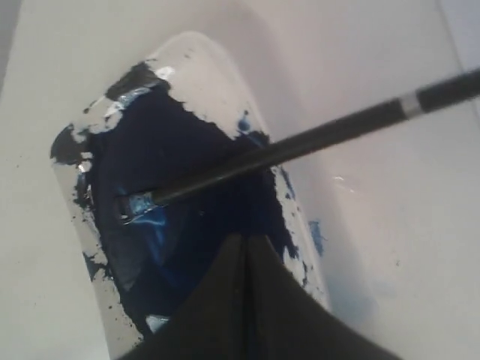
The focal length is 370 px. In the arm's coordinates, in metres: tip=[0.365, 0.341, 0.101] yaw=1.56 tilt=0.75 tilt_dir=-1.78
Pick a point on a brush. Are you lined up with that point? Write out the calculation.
Brush: at (299, 146)
Spot straight below the gripper: (363, 202)
Offset right in the image ≈ -0.038 m
Offset up in the image ≈ 0.024 m
Image right, in the arm's axes = (cos(yaw), sin(yaw)) = (cos(1.56), sin(1.56)) = (0.011, 1.000)
Image up, in the arm's axes = (-sin(yaw), cos(yaw)) = (-1.000, 0.011)
Move = offset right × image right + offset up × image up = -0.038 × (0.011, 1.000) + 0.024 × (-1.000, 0.011) = (-0.024, -0.038) m
New position = tip + move = (0.365, 0.341) + (-0.024, -0.038) = (0.341, 0.303) m
Length of the move = √((-0.024)² + (-0.038)²) = 0.045 m
Lined up (within 0.02 m)? 0.045 ≥ 0.02, so no
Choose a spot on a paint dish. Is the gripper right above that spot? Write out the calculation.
Paint dish: at (202, 64)
Spot straight below the gripper: (363, 202)
Offset right in the image ≈ -0.098 m
Offset up in the image ≈ 0.068 m
Image right, in the arm's axes = (cos(yaw), sin(yaw)) = (cos(1.56), sin(1.56)) = (0.011, 1.000)
Image up, in the arm's axes = (-sin(yaw), cos(yaw)) = (-1.000, 0.011)
Move = offset right × image right + offset up × image up = -0.098 × (0.011, 1.000) + 0.068 × (-1.000, 0.011) = (-0.069, -0.097) m
New position = tip + move = (0.365, 0.341) + (-0.069, -0.097) = (0.296, 0.244) m
Length of the move = √((-0.069)² + (-0.097)²) = 0.119 m
Lined up (within 0.02 m)? 0.119 ≥ 0.02, so no
